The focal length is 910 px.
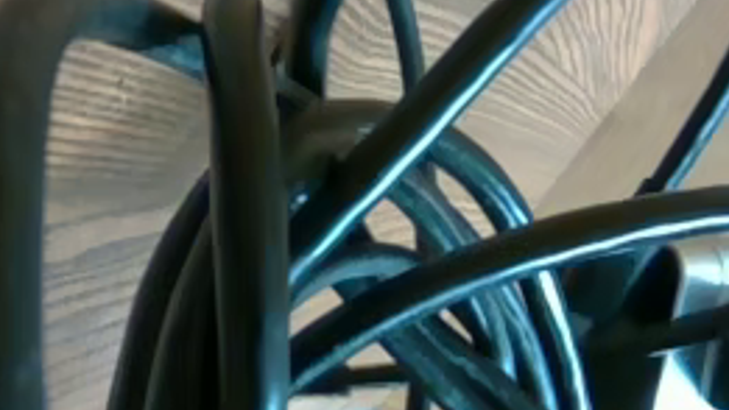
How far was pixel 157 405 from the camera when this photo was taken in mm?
79

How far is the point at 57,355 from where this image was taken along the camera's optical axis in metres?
0.239

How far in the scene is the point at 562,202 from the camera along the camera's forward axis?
91.9 cm

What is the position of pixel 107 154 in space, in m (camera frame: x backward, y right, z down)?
(-0.199, -0.057, -0.012)

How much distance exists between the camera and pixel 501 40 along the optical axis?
0.347 feet

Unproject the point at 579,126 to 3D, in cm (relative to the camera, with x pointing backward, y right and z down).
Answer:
(-80.2, 16.9, -6.0)

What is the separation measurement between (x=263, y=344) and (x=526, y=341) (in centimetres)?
7.0

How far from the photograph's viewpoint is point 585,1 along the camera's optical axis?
1.669 feet

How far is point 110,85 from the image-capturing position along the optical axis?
18.4 cm

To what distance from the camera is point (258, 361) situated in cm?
7.6

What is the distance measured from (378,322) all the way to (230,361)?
0.038 metres

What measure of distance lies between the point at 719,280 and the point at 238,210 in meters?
0.130

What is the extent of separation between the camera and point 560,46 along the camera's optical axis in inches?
21.06

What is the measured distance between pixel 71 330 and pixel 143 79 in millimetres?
80

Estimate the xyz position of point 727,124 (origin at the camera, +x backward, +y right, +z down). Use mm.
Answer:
(-882, 308, -66)

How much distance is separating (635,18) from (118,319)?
50.3cm

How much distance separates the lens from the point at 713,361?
18.6cm

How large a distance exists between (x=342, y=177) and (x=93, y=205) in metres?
0.120
